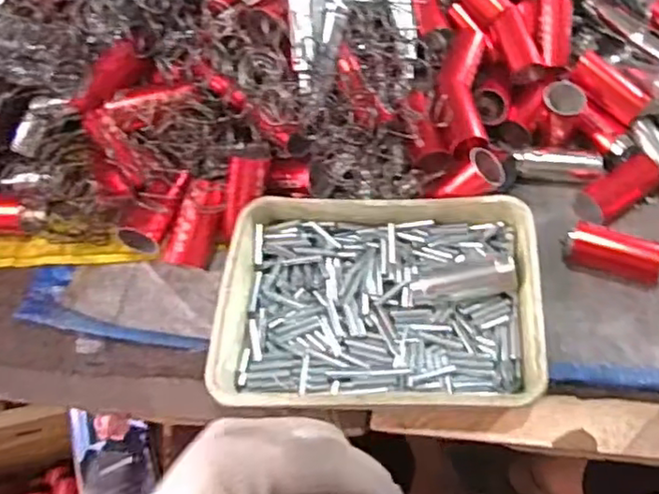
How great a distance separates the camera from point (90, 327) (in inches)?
18.32

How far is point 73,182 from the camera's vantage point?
46.0 cm

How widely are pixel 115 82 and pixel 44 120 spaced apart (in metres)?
0.08

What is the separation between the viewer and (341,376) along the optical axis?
0.42 meters

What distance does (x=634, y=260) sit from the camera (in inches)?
16.02

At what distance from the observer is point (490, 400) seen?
14.19 inches

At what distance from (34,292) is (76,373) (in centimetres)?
6.9

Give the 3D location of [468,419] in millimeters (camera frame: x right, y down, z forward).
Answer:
(91, 106, 401)

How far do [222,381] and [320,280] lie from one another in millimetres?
90

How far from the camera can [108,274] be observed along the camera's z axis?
1.596 ft

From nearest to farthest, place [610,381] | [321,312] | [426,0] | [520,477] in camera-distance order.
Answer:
[610,381], [321,312], [426,0], [520,477]

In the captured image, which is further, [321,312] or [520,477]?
[520,477]

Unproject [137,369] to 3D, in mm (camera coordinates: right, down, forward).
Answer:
(-120, 75, 454)

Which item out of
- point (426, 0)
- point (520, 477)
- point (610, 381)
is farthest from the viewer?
point (520, 477)

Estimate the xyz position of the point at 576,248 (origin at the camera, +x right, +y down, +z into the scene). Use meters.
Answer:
(0.176, 0.001, 0.420)

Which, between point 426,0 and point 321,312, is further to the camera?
point 426,0

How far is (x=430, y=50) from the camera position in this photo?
0.48 meters

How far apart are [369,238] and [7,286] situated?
0.26m

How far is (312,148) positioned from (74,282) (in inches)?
7.50

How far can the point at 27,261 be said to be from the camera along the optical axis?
0.51 m

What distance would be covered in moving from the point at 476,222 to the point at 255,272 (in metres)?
0.16

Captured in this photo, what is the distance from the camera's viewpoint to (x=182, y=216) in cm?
45.8
